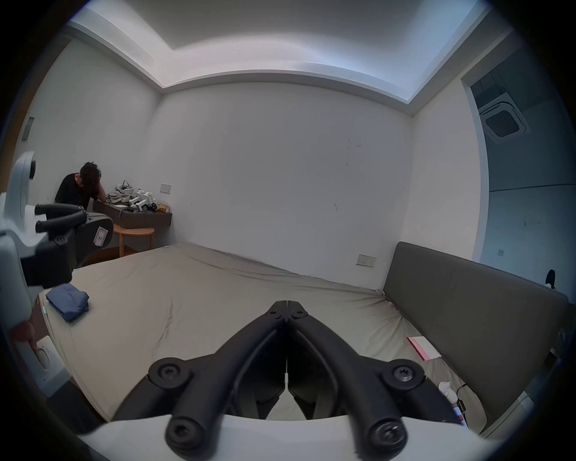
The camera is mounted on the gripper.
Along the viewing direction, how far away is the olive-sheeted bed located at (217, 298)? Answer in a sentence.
Seen from the camera, the olive-sheeted bed located at (217, 298) lies at a depth of 0.79 m.
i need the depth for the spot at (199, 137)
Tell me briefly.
The scene depth at the spot at (199, 137) is 1.48 m.
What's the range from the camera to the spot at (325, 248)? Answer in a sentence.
In camera coordinates, the spot at (325, 248) has a depth of 1.44 m.
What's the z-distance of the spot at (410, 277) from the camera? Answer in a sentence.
From the viewpoint of this photo, the spot at (410, 277) is 1.02 m away.
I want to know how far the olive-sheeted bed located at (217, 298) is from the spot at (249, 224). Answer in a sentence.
distance from the olive-sheeted bed located at (217, 298) to the spot at (249, 224) is roughly 0.81 m
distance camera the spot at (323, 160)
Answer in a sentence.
The spot at (323, 160) appears at a camera distance of 1.39 m.
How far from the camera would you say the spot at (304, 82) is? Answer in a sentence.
The camera is separated from the spot at (304, 82) by 1.29 m.
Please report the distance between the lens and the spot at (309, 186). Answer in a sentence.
From where the picture was taken, the spot at (309, 186) is about 1.42 m away.
